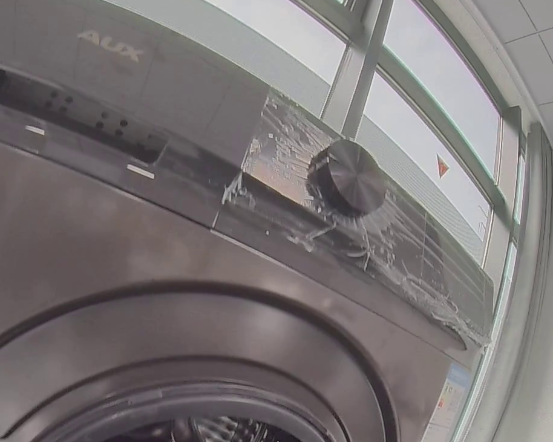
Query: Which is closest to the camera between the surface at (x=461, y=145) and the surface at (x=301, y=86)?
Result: The surface at (x=301, y=86)
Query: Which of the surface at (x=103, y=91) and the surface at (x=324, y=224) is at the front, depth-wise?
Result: The surface at (x=103, y=91)
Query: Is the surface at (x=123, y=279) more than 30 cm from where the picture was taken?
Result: No
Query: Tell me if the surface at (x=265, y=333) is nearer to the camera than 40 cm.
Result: Yes
